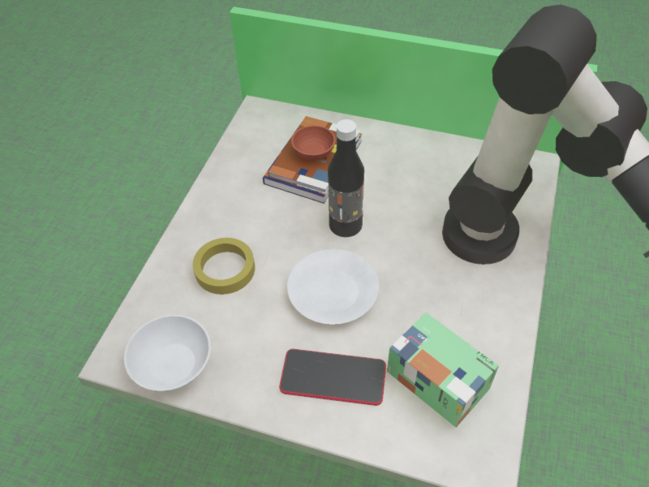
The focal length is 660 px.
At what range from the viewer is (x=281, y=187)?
48.64 inches

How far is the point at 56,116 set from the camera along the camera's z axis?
2.304 meters

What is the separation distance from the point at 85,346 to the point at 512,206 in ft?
3.940

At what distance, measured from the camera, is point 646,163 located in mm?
923

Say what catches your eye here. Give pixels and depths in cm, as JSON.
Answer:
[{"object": "box", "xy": [440, 368], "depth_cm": 91.7}, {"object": "bottle", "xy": [345, 183], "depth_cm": 105.6}]

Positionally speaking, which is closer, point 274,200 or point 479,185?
point 479,185

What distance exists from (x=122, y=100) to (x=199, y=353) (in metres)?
1.596

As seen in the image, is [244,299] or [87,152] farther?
[87,152]

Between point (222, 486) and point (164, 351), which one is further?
point (222, 486)

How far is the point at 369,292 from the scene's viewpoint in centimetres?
107.0

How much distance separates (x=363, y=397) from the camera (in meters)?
0.963

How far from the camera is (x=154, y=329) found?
1020 millimetres

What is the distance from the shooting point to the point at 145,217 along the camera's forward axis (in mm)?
2002

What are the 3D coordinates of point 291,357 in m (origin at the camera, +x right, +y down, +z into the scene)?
(-0.050, 0.174, 1.006)

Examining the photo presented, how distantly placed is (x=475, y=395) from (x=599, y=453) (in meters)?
0.790

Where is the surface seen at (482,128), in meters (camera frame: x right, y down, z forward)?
(0.309, -0.225, 1.289)

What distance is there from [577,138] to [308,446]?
581 mm

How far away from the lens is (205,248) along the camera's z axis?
1122 mm
